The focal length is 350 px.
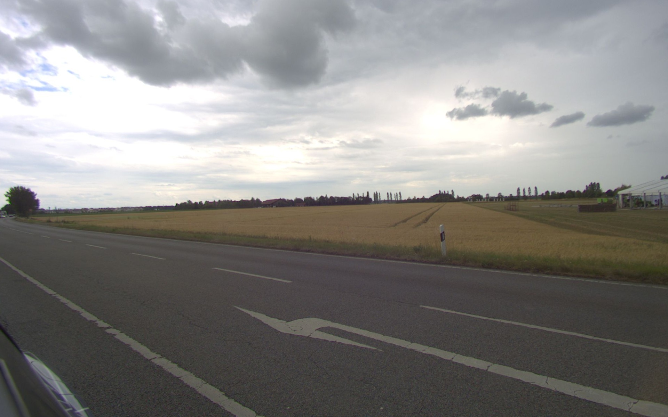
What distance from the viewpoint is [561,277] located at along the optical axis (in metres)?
7.36

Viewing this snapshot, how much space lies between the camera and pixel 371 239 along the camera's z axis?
17874 millimetres

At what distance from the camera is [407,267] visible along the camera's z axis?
9.03 m

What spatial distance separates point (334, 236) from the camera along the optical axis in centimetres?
1975

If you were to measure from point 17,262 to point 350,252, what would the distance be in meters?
11.1

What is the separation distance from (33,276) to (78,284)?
219cm

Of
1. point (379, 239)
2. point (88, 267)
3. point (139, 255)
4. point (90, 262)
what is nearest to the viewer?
point (88, 267)

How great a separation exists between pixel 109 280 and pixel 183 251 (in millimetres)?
6696

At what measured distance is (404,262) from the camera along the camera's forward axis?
32.5ft

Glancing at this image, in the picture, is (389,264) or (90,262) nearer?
(389,264)

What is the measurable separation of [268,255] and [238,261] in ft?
5.48

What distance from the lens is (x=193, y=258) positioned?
38.8 ft

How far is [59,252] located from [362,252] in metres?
12.6

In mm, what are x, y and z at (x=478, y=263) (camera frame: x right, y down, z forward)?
(3917, 1426, 9076)

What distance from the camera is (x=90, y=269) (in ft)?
31.8

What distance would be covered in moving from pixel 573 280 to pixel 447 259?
10.2 feet

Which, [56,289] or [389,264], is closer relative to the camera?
[56,289]

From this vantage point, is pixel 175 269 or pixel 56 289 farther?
pixel 175 269

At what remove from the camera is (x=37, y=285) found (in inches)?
296

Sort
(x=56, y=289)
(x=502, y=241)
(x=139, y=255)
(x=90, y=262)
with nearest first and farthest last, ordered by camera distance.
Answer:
(x=56, y=289)
(x=90, y=262)
(x=139, y=255)
(x=502, y=241)

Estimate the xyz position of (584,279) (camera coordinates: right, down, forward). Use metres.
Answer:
(5.34, 1.46, 7.24)

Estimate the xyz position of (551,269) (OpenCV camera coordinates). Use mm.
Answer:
(5098, 1393, 7958)

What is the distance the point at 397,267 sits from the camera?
914 centimetres
